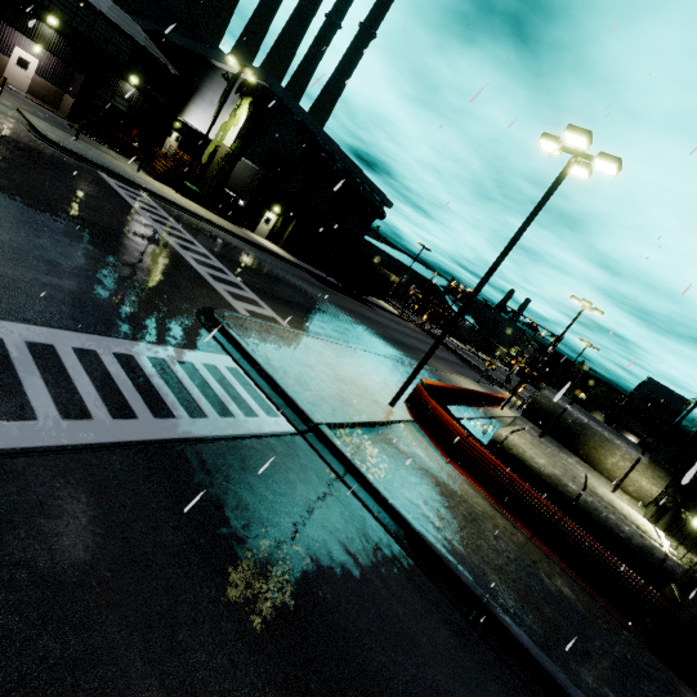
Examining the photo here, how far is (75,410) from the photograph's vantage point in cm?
564

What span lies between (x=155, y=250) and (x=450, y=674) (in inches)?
582

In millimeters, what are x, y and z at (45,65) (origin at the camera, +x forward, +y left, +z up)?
(29039, 22323, 20872)

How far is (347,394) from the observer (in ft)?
41.9

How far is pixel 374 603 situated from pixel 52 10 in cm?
3879

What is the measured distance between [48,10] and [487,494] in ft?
126

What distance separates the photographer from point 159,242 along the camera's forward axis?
1601 cm

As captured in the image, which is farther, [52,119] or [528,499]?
[52,119]

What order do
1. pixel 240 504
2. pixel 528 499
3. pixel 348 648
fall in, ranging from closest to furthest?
pixel 348 648, pixel 240 504, pixel 528 499

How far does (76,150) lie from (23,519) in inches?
941

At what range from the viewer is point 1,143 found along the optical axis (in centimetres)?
1481

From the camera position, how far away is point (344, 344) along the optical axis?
61.8ft

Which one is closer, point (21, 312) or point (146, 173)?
point (21, 312)

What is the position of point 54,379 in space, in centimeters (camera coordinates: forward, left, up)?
(591, 436, -46)

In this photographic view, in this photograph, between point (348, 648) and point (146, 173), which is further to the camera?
point (146, 173)

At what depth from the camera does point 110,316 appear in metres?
8.54

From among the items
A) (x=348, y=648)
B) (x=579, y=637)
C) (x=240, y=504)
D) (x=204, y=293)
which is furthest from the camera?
(x=204, y=293)

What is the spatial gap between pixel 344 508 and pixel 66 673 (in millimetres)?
5020

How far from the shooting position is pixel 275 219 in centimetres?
3825

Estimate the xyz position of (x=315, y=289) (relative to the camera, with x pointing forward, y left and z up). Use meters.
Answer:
(31.45, 2.63, 4.55)

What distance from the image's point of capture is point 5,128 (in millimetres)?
17205

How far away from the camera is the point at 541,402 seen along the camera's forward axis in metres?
19.0

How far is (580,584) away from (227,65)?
37604 millimetres
